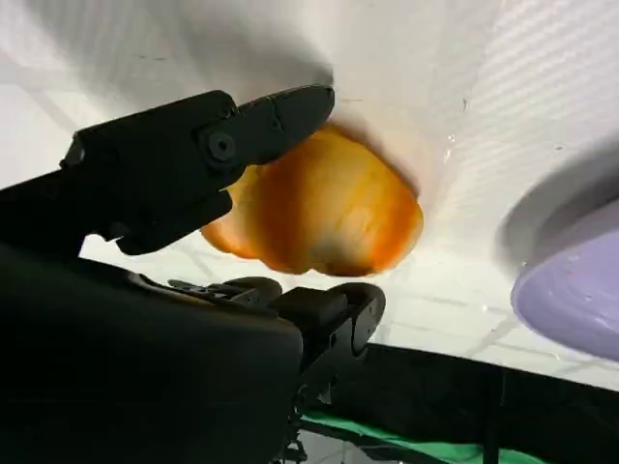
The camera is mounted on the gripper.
From where the picture was taken, the surface at (344, 201) is about 0.137 meters away.
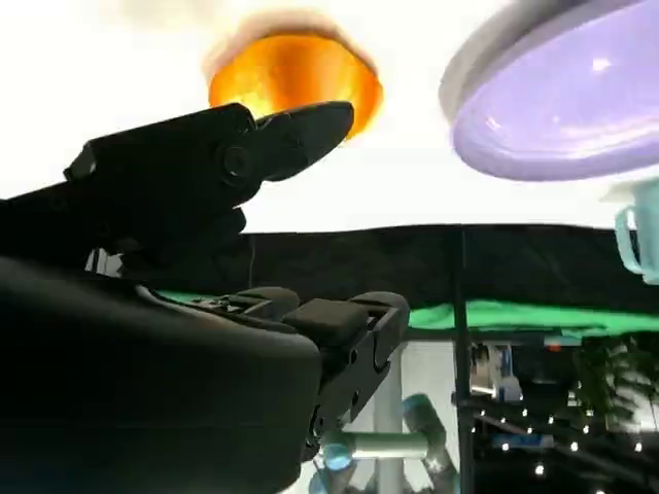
From where the picture was taken, the surface at (557, 40) is about 0.184 meters away.
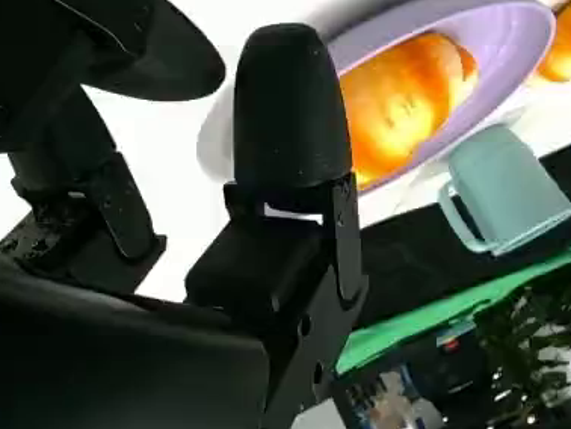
From where the picture was taken, the surface at (529, 390) is about 4.129 meters away.
